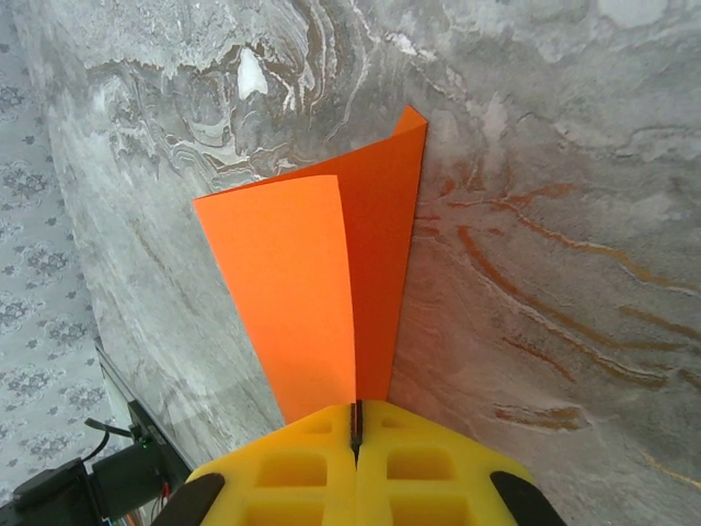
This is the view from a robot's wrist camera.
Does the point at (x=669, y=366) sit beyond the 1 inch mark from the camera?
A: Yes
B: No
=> A
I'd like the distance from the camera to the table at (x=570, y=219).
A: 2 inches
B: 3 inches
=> B
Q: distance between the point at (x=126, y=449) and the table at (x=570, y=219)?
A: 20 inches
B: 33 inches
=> A
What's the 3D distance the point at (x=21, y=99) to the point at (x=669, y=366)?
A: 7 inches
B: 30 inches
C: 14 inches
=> B
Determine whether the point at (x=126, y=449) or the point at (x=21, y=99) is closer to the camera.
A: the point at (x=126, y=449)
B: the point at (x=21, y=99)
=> A
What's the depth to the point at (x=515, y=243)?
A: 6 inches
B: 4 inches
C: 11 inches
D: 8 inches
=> B
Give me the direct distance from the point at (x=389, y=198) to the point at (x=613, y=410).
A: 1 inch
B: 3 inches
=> B
